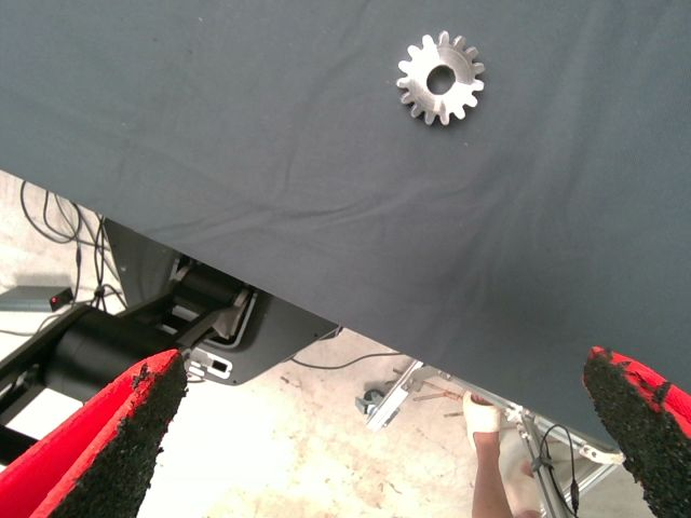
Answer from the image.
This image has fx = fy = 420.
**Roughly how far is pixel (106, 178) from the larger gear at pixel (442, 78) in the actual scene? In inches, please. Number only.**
10.1

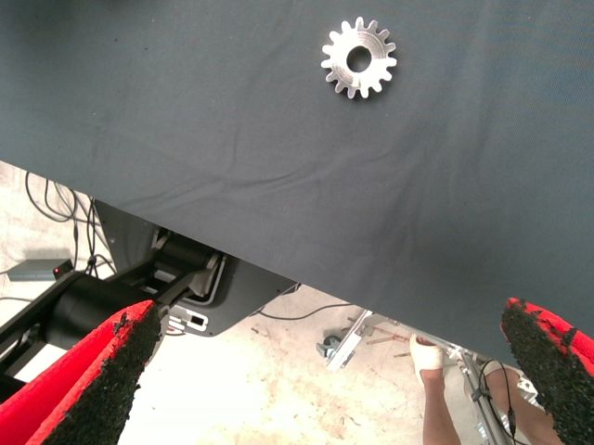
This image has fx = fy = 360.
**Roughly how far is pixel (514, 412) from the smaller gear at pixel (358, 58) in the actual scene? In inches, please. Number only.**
46.4

